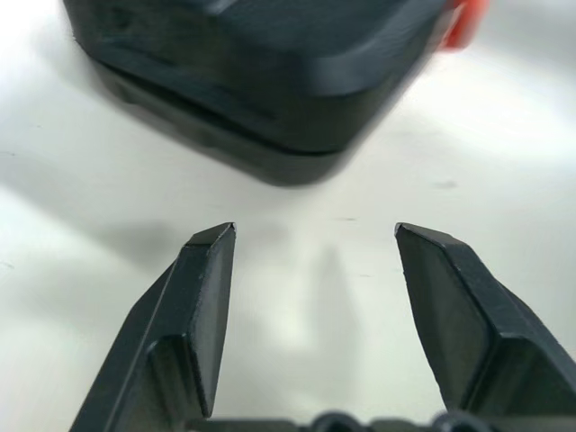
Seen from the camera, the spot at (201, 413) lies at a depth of 6.9 cm.
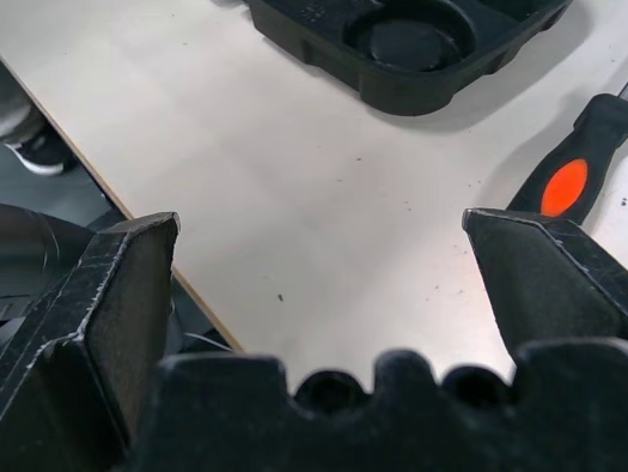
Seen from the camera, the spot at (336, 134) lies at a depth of 21.3 cm.
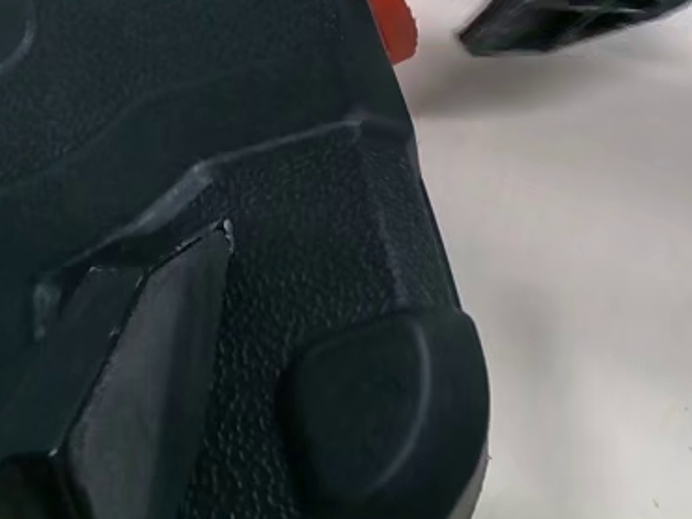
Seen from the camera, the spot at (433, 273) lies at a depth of 10.4 cm.
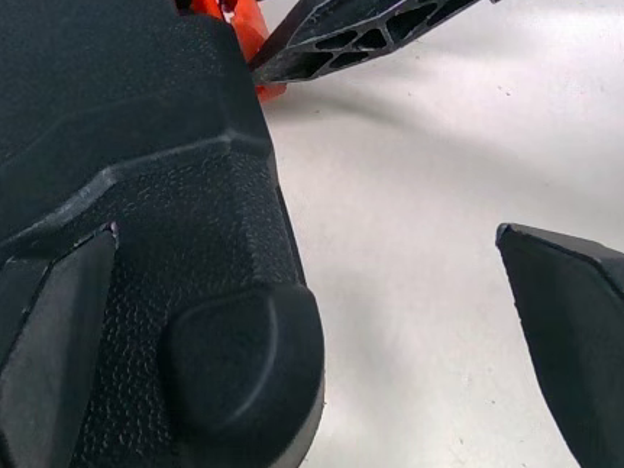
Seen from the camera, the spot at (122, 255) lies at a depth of 10.3 cm.
